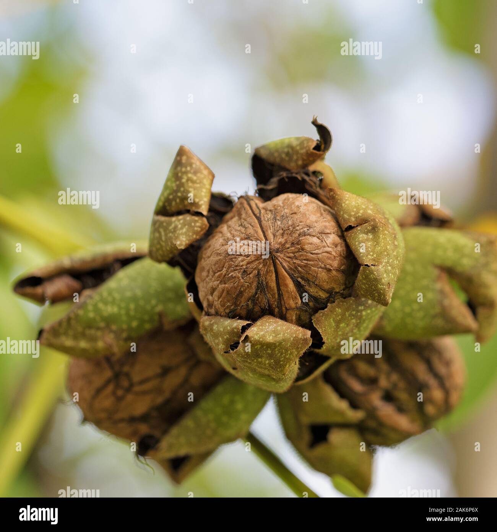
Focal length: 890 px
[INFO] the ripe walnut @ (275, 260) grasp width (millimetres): 31
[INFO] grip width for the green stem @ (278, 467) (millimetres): 3
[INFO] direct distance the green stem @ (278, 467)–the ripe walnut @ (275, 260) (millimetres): 72
